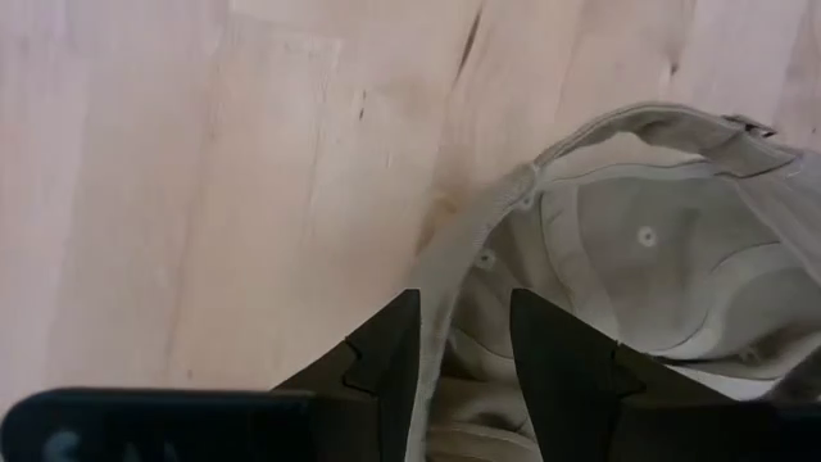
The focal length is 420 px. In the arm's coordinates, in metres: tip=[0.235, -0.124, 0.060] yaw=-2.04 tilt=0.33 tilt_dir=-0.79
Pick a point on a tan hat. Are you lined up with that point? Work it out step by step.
Tan hat: at (654, 223)
Spot straight below the gripper: (421, 275)
Offset right in the picture ≈ 0.094 m
Offset up in the picture ≈ 0.022 m
Picture right, in the arm's axes = (cos(yaw), sin(yaw)) = (cos(-2.04), sin(-2.04)) = (-0.452, -0.892)
Picture up, in the arm's axes = (-sin(yaw), cos(yaw)) = (0.892, -0.452)
Move = offset right * picture right + offset up * picture up = 0.094 * (-0.452, -0.892) + 0.022 * (0.892, -0.452) = (-0.023, -0.094) m
Target = tip + move = (0.235, -0.124) + (-0.023, -0.094) = (0.212, -0.218) m
Distance to move = sqrt((-0.023)^2 + (-0.094)^2) = 0.097 m
Lined up (within 0.02 m)? 0.097 >= 0.02, so no
